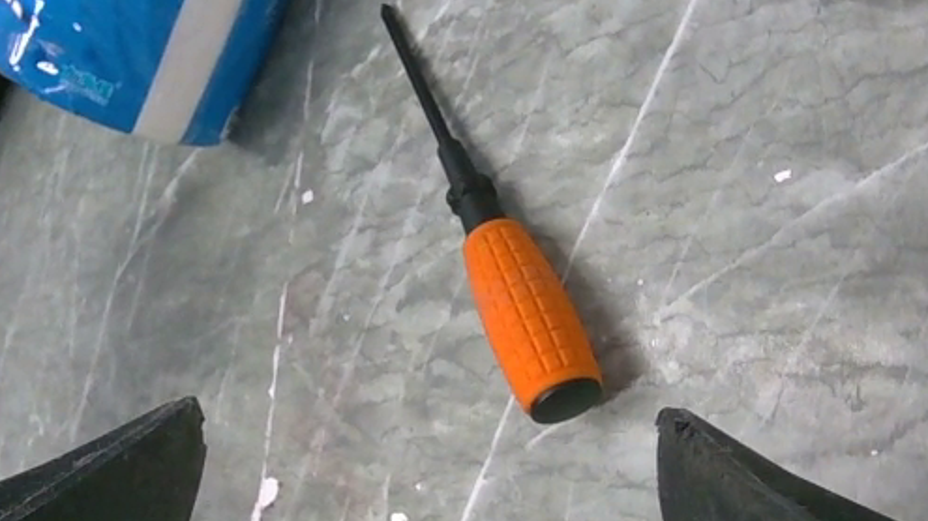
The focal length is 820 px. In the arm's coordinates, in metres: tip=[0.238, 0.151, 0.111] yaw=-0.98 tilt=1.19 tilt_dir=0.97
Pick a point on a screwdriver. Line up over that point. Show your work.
Screwdriver: pixel (537, 336)
Spot straight below the gripper: (690, 433)
Error right in the picture ~ -0.031 m
Error up in the picture ~ 0.028 m
Picture right, in the arm's axes = (cos(yaw), sin(yaw)) = (cos(-0.98), sin(-0.98)) = (0.557, -0.830)
Picture up, in the arm's axes = (-sin(yaw), cos(yaw)) = (0.830, 0.557)
Move = error right * picture right + error up * picture up = -0.031 * (0.557, -0.830) + 0.028 * (0.830, 0.557) = (0.006, 0.041) m
New position = tip + move = (0.238, 0.151) + (0.006, 0.041) = (0.244, 0.192) m
Distance to move = sqrt(0.006**2 + 0.041**2) = 0.041 m
Lined up before the move (within 0.02 m)? 0.041 >= 0.02, so no
